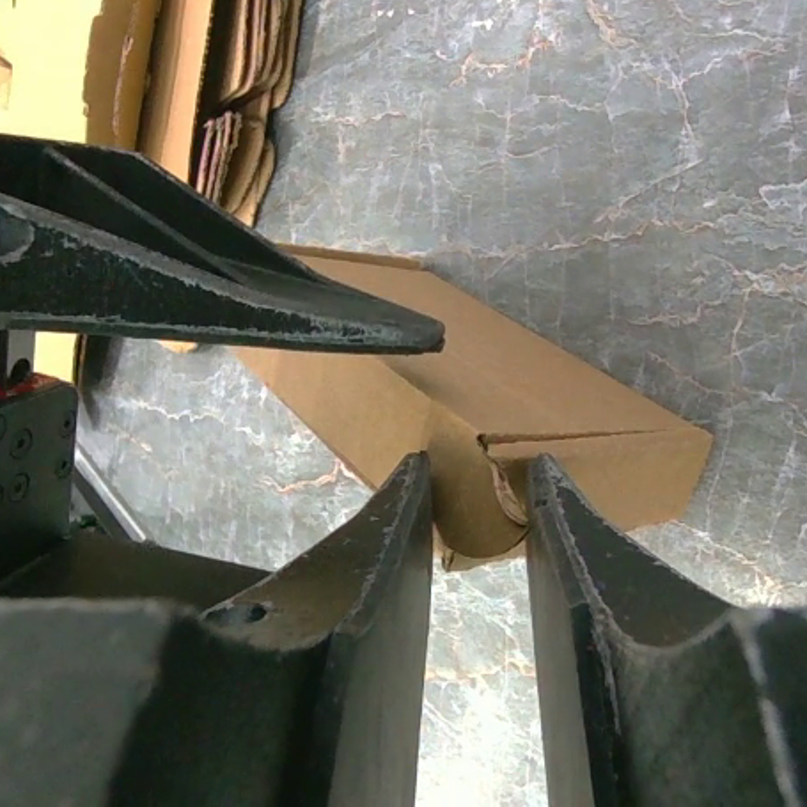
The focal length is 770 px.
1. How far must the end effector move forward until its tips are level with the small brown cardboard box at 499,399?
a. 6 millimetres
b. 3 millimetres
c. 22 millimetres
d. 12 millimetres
c. 22 millimetres
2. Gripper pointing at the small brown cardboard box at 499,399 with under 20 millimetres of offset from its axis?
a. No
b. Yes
b. Yes
